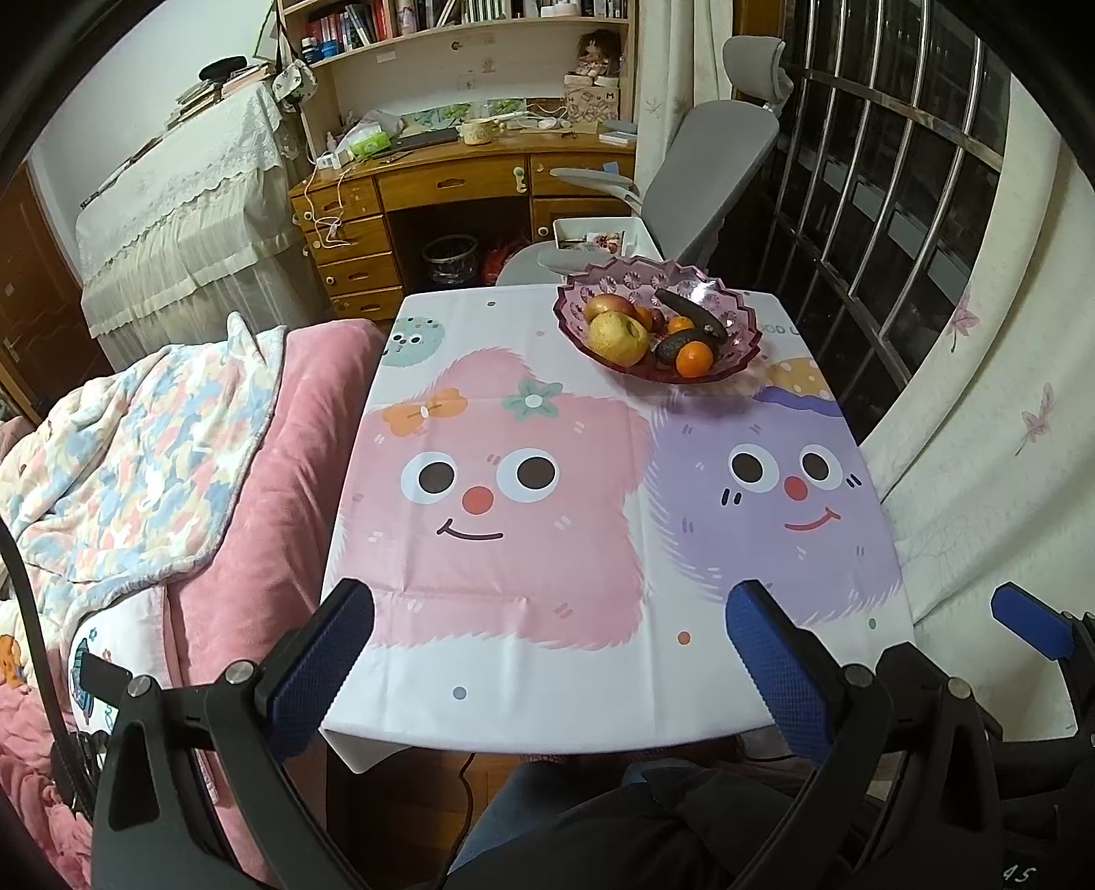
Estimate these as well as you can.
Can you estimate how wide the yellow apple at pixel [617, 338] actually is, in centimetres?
Around 7.2 centimetres, I'd say.
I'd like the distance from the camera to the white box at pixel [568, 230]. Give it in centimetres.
Estimated at 103.1 centimetres.
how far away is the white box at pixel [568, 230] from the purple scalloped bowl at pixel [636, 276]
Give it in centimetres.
Just about 58.0 centimetres.
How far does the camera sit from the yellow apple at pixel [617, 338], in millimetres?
447 millimetres from the camera.
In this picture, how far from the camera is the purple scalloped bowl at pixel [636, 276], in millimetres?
Roughly 582 millimetres.
